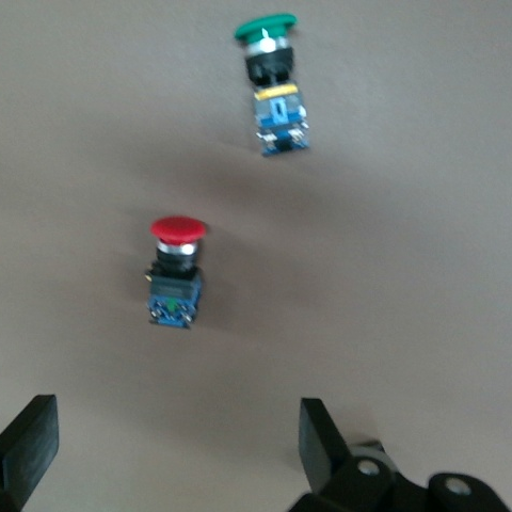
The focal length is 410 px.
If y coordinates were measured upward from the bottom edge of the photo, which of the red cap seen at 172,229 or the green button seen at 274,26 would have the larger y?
the green button
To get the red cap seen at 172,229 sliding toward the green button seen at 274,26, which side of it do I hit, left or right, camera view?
left
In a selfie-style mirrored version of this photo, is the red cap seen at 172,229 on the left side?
no
